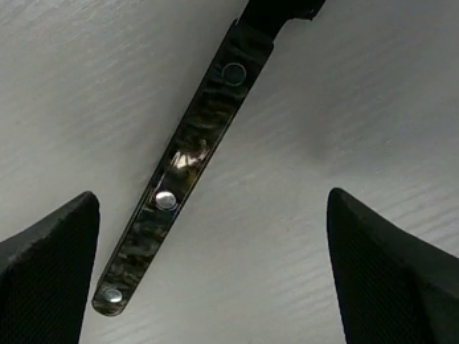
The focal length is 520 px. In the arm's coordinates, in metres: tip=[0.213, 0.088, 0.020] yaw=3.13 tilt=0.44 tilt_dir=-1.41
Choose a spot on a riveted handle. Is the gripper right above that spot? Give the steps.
Riveted handle: pixel (192, 138)
Where the gripper would land: (211, 174)
Error right in the image ≈ -0.005 m
Error up in the image ≈ 0.015 m
Image right, in the arm's axes = (cos(yaw), sin(yaw)) = (cos(3.13), sin(3.13)) = (-1.000, 0.012)
Image up, in the arm's axes = (-sin(yaw), cos(yaw)) = (-0.012, -1.000)
Move = error right × image right + error up × image up = -0.005 × (-1.000, 0.012) + 0.015 × (-0.012, -1.000) = (0.005, -0.015) m
Target = tip + move = (0.213, 0.088) + (0.005, -0.015) = (0.218, 0.073) m
Length of the move = √(0.005² + (-0.015)²) = 0.016 m
Lined up (within 0.02 m)? 0.016 < 0.02, so yes
